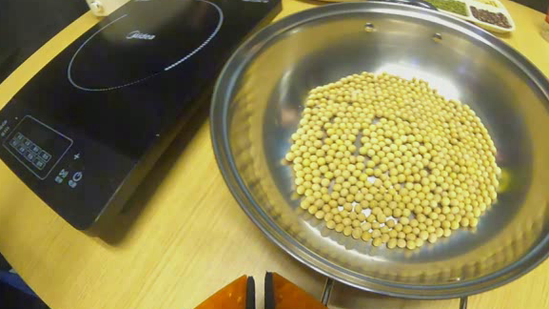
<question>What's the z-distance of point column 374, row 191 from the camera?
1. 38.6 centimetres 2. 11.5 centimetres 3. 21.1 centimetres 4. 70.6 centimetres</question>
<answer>3</answer>
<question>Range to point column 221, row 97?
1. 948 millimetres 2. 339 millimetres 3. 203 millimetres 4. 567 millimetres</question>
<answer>3</answer>
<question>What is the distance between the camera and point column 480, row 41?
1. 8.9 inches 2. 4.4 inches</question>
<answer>1</answer>
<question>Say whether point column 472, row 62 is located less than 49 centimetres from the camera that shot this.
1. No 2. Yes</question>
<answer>2</answer>
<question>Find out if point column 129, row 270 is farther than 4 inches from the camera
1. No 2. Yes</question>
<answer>2</answer>
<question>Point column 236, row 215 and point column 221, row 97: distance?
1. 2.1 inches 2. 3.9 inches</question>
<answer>2</answer>
